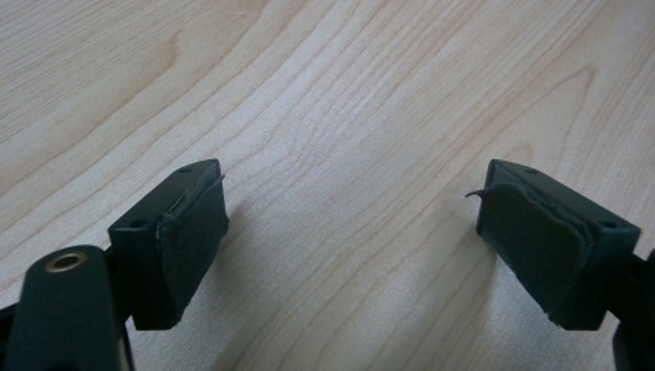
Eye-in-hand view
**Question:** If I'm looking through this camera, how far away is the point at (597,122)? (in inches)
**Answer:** About 4.7 in from the camera.

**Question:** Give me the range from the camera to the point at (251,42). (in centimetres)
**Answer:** Around 13.6 cm.

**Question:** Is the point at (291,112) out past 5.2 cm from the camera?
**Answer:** Yes.

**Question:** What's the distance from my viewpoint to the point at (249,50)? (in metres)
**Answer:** Around 0.134 m.

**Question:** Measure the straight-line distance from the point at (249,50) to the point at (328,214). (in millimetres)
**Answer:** Somewhere around 76 mm.

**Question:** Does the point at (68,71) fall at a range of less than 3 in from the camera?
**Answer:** No.

